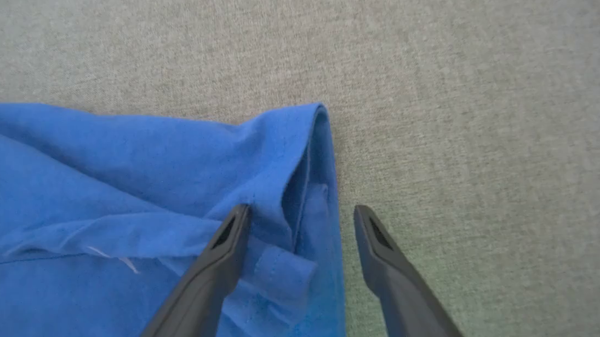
Operator: what depth is pixel (388,184) at
A. 78 millimeters
B. 120 millimeters
Robot: B
Operator: Estimate the camera's range to pixel (497,300).
A. 63 millimeters
B. 108 millimeters
Robot: B
Operator: How far are pixel (388,184) and pixel (63,67) from each other?
A. 1822 millimeters
B. 411 millimeters
C. 195 millimeters
D. 866 millimeters
Robot: C
Operator: From where this photo was taken, how far away is pixel (252,74)?
A. 142 millimeters
B. 70 millimeters
Robot: A
Operator: Out of pixel (300,41) and pixel (388,144), which is closer in?
A. pixel (300,41)
B. pixel (388,144)
Robot: B
Operator: Say the depth of pixel (63,67).
A. 84 millimeters
B. 157 millimeters
C. 296 millimeters
Robot: B
Operator: Calculate the distance from pixel (388,144) to pixel (497,300).
A. 80 millimeters
B. 134 millimeters
Robot: A
